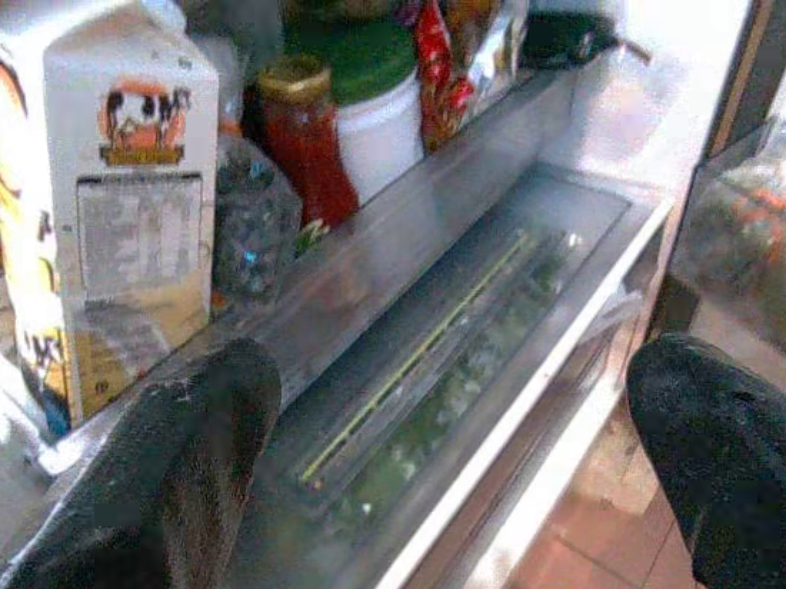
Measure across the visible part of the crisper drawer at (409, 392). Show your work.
True size ≈ 13.0 cm
Edges: (353, 346), (492, 462)
Size in pixels = √((492 − 353)² + (462 − 346)²) = 181 px
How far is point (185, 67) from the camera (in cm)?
22.3
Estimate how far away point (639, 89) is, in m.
0.472
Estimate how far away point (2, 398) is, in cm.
27.3
